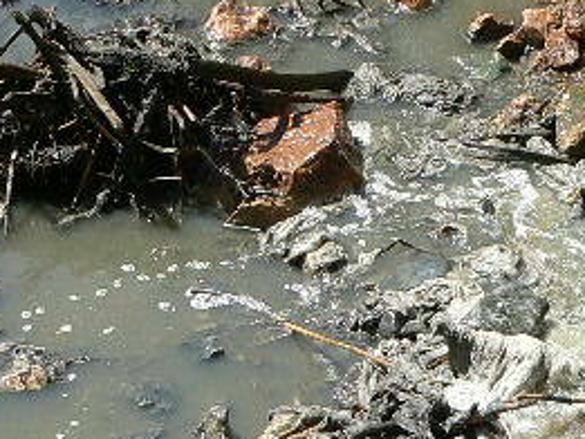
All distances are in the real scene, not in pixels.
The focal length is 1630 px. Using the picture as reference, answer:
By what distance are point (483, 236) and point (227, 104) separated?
978 mm

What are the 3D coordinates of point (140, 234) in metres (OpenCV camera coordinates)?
(-0.47, 0.04, 5.04)

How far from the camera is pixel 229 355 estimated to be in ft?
15.0

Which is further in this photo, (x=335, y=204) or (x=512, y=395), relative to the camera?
(x=335, y=204)

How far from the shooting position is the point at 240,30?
5776mm

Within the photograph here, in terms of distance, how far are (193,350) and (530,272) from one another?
999 millimetres

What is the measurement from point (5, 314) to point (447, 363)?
1299 millimetres

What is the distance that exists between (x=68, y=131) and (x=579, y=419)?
1906 millimetres

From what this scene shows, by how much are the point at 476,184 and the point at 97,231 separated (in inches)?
46.7

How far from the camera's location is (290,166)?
503 centimetres

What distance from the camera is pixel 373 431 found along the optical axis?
13.3 feet

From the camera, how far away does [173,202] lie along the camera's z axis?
5.13 m

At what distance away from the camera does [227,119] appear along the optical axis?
17.3 feet

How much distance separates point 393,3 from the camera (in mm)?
5916

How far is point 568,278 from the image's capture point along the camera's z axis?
472 centimetres

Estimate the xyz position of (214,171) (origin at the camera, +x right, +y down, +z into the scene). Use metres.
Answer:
(-0.25, -0.15, 5.14)

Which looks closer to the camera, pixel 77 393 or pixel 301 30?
pixel 77 393

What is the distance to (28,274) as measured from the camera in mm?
4913

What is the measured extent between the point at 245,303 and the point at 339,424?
0.73m

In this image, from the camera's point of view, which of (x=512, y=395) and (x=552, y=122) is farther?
(x=552, y=122)

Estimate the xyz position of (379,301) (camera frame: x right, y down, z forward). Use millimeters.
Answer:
(250, 234, 4673)
